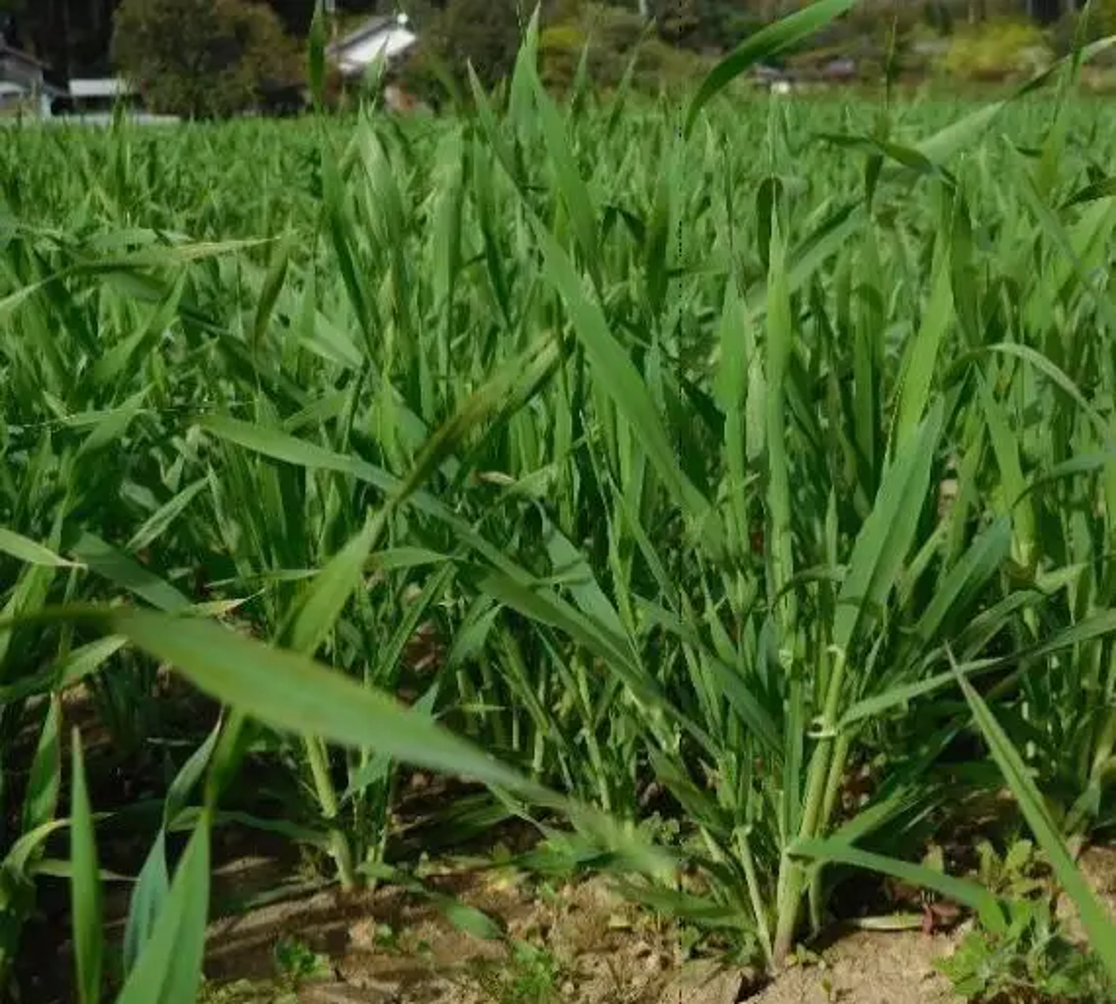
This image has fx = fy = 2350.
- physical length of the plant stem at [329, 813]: 0.4 ft
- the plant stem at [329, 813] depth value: 6.4 ft
